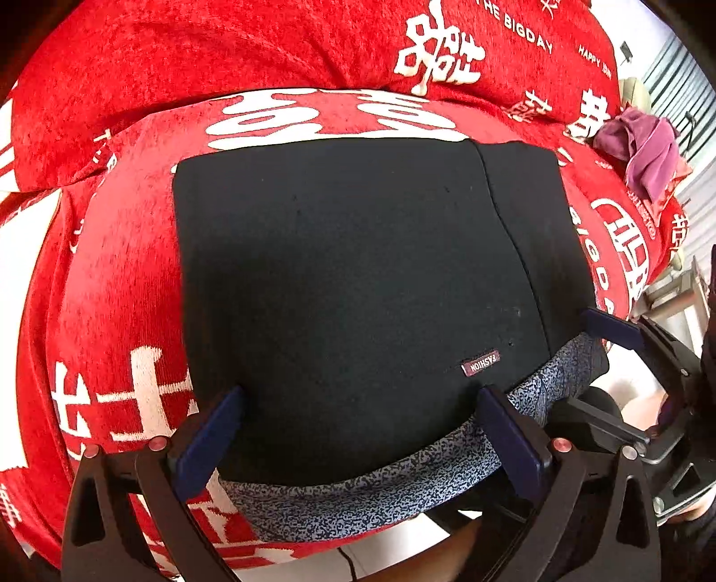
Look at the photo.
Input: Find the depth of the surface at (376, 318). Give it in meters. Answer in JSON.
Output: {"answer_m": 0.135}
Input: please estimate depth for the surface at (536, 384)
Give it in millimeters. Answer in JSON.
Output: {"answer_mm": 125}
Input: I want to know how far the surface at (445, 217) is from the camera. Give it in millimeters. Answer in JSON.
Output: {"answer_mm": 148}
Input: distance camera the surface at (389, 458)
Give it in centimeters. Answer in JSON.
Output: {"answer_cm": 11.2}
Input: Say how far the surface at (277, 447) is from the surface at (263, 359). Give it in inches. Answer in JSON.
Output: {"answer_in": 1.6}
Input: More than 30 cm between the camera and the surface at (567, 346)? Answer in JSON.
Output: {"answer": false}
